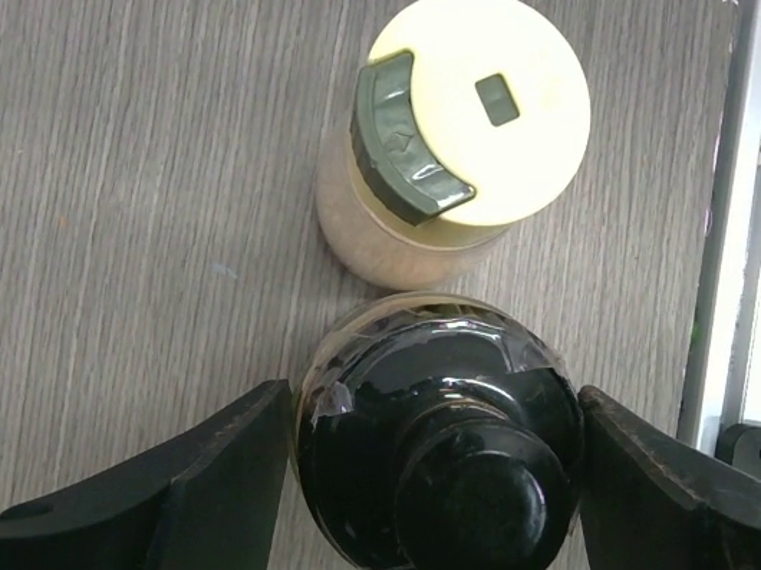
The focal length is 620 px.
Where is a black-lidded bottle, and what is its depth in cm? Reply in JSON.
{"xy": [437, 452], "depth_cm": 10.2}
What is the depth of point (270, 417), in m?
0.131
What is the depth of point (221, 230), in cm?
21.3
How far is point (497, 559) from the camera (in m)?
0.100
